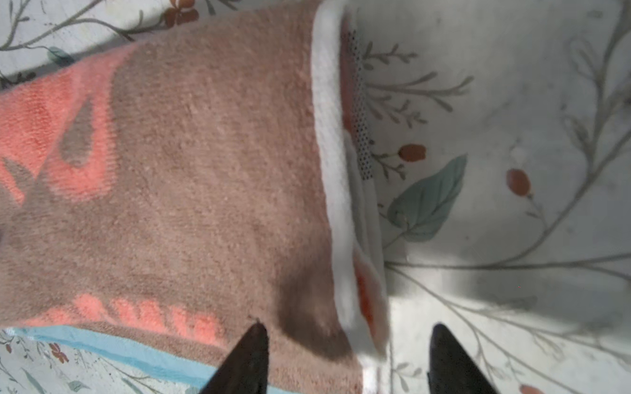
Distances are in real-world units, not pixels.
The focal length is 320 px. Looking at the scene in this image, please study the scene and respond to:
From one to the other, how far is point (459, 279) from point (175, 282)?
9.9 cm

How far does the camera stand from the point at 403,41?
85 millimetres

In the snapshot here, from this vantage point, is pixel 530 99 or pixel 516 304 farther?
pixel 516 304

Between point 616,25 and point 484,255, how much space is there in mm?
66

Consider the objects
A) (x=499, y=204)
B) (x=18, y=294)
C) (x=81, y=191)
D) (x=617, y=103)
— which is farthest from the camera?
(x=18, y=294)

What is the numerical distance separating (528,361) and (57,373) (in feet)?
1.07

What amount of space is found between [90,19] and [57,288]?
0.350ft

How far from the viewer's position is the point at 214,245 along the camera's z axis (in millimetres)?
109

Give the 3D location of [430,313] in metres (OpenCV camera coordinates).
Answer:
(0.041, 0.039, 0.114)

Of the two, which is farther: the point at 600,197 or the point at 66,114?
the point at 66,114

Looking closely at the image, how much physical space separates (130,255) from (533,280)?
136 mm

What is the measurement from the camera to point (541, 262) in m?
0.09

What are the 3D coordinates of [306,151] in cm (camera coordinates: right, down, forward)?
(-0.2, -1.1, 8.3)

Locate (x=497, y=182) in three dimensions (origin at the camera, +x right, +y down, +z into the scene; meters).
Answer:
(0.053, -0.004, 0.088)

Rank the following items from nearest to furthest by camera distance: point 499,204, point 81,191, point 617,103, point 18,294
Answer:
1. point 617,103
2. point 499,204
3. point 81,191
4. point 18,294

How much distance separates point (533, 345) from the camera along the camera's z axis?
0.333 feet

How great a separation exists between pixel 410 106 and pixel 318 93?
0.03 meters

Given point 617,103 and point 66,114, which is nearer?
point 617,103

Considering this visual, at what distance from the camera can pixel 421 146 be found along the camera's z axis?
94mm

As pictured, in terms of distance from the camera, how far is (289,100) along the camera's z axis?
0.261 ft

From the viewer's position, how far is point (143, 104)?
0.319ft

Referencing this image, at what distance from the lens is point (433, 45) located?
8.2cm

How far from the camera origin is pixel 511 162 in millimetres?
84
